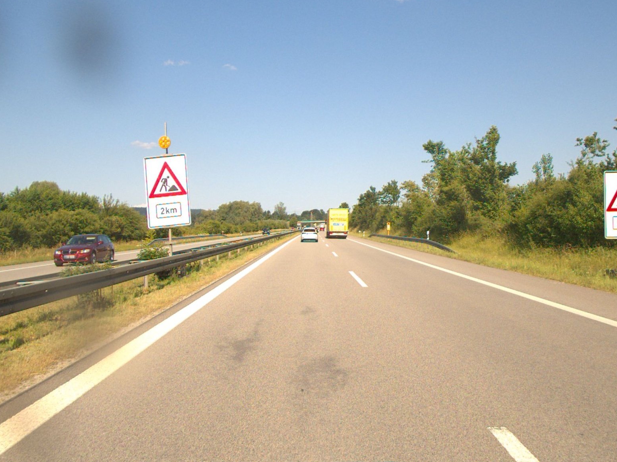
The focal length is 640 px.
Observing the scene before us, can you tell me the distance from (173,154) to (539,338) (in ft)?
42.2

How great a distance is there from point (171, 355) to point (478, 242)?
40312 mm

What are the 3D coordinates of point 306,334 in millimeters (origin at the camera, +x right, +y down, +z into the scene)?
(-23, 1390, 9103)

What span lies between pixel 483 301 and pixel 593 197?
57.0ft

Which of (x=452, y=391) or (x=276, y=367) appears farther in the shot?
(x=276, y=367)

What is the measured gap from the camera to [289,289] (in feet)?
50.5

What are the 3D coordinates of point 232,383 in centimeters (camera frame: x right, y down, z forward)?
(-73, 140, 626)

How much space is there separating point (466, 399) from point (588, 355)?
2.78 m

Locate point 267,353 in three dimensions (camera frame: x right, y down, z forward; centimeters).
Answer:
(-49, 141, 779)

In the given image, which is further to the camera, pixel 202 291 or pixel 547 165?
pixel 547 165

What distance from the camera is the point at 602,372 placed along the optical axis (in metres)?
6.80

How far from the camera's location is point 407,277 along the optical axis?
19342 millimetres

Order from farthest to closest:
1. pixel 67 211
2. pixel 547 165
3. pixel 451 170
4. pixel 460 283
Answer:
pixel 67 211 → pixel 451 170 → pixel 547 165 → pixel 460 283

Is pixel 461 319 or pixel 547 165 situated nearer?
pixel 461 319

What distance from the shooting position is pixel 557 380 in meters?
6.43

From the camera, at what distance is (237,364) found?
23.5 feet

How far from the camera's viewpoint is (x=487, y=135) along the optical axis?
4723cm

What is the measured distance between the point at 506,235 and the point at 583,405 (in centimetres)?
3585

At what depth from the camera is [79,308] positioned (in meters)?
11.7

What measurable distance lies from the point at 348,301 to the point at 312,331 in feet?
12.6

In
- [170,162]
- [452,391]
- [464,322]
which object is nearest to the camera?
[452,391]

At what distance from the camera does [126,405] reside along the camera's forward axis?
5485 millimetres

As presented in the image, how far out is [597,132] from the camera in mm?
39175
